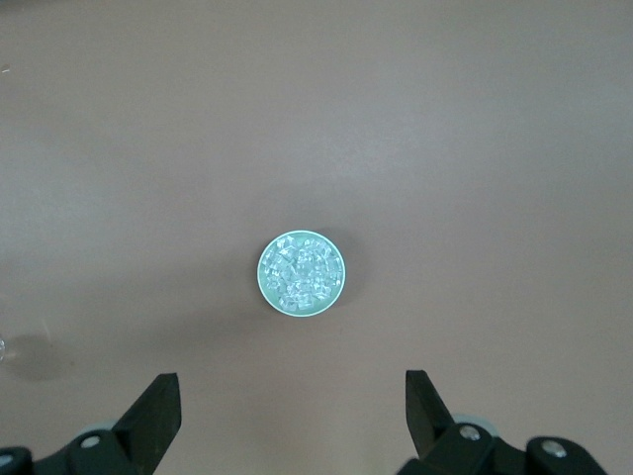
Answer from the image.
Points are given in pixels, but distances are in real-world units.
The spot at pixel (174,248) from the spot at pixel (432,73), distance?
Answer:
50.5cm
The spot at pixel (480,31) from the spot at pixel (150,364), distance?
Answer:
77.0cm
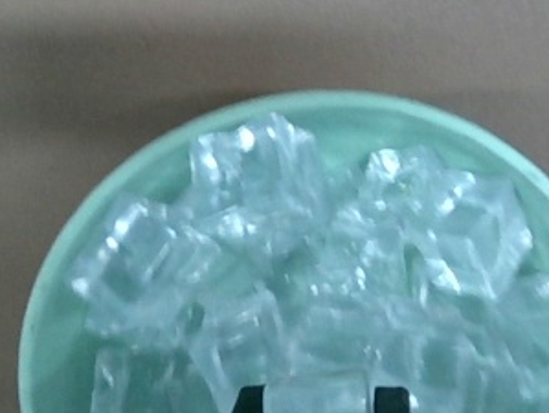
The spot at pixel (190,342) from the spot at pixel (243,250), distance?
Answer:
2.6cm
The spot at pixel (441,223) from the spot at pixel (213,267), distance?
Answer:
5.4cm
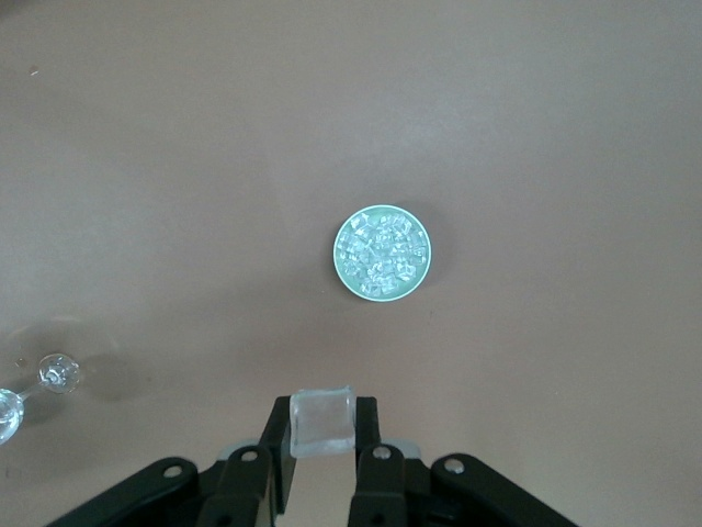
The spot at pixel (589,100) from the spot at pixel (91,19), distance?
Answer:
70.9cm
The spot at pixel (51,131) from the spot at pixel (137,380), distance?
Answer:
39.9cm
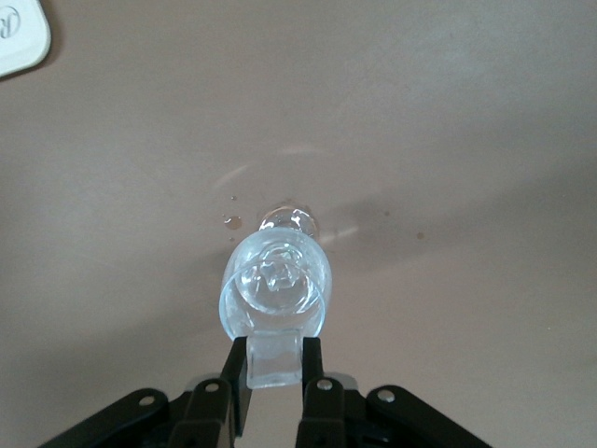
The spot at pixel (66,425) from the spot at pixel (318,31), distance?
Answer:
56.9cm
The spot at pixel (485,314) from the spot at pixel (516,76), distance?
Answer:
26.2cm
